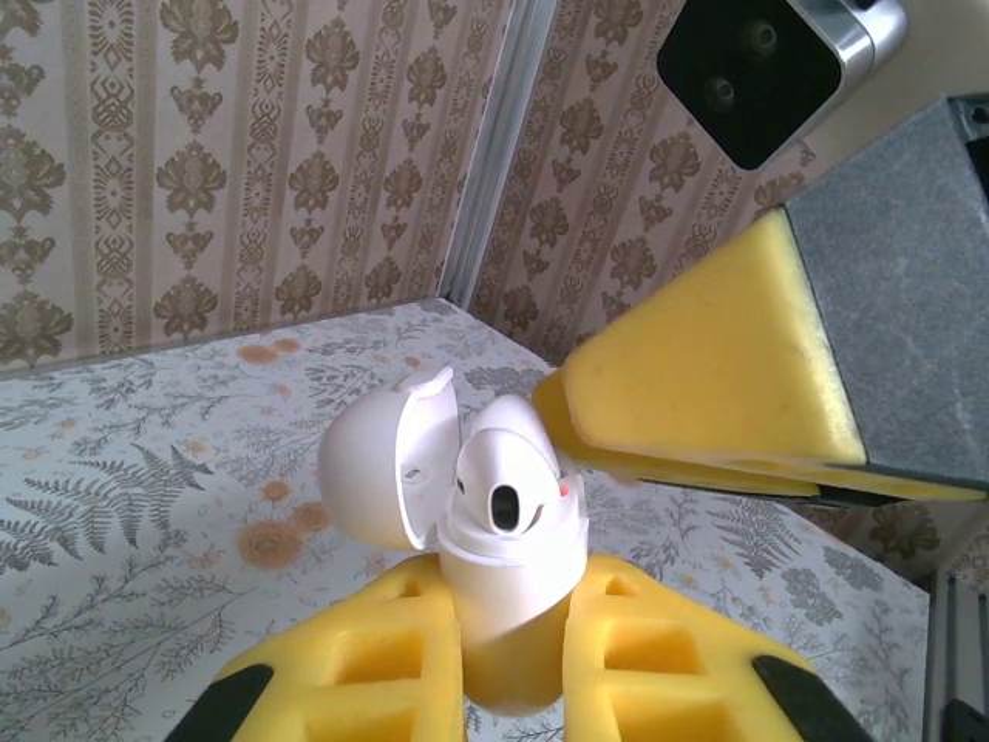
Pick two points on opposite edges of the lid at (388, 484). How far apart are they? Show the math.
Real size ≈ 2.2 cm
Endpoints: (388, 387), (388, 547)
Size in the image = 547 - 387 = 160 px
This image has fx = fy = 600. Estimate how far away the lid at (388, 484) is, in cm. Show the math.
Depth = focal length × real size / size in the image = 600 × 2.2 / 160 = 8.2 cm
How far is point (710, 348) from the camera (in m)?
0.083
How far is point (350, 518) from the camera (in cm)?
7.8
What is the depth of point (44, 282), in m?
0.521
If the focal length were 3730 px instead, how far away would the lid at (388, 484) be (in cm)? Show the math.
Depth = focal length × real size / size in the image = 3730 × 2.2 / 160 = 51.3 cm
